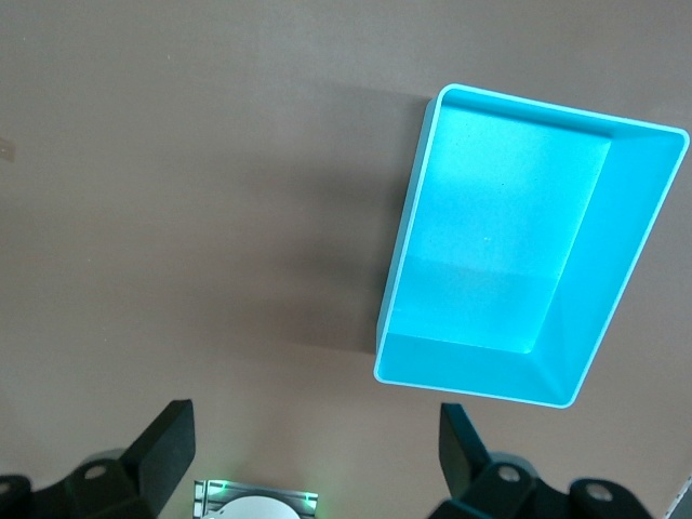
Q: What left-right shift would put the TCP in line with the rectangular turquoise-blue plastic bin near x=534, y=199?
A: Right 9.4 in
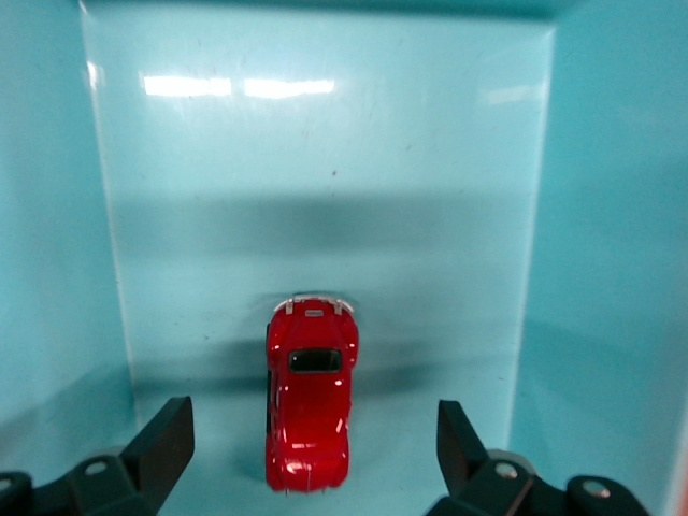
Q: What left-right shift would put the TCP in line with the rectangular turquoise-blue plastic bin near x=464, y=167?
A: Right 2.8 in
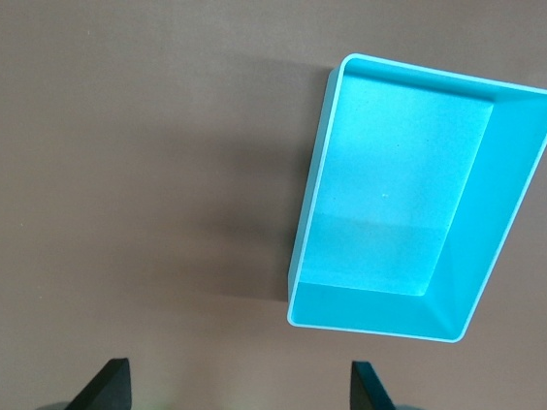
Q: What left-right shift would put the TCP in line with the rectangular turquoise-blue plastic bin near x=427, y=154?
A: Right 8.9 in
